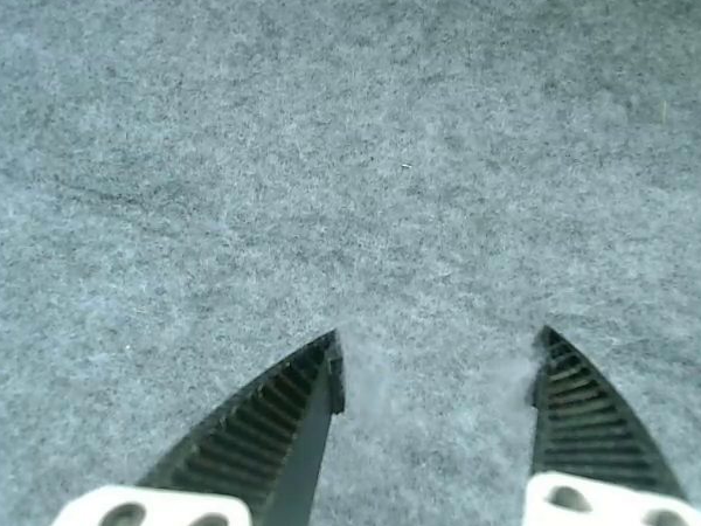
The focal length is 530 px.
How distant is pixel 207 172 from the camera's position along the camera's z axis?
188 mm

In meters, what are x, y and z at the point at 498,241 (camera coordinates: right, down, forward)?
(0.051, -0.007, 0.182)

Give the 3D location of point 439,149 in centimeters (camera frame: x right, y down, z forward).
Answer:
(3.3, -4.2, 19.3)

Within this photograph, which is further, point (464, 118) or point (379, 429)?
point (464, 118)

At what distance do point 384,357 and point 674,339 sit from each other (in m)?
0.096

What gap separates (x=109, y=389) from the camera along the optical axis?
0.165 metres

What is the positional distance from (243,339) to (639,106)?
16.9 cm

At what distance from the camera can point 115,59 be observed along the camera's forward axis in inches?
7.99

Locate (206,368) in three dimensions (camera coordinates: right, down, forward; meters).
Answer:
(-0.045, 0.033, 0.167)

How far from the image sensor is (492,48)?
0.207 m

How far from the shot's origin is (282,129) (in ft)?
0.639

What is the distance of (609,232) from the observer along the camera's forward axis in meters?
0.183

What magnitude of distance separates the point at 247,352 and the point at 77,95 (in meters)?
0.117

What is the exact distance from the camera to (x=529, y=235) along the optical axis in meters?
0.183

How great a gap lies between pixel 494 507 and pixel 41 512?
0.435 ft

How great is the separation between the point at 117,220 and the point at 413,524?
13.6 cm

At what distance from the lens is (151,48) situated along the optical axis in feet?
0.672

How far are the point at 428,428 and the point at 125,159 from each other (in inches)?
5.45

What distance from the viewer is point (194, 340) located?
0.169 metres

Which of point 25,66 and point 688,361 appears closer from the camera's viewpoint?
point 688,361

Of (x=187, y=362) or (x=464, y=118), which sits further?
(x=464, y=118)
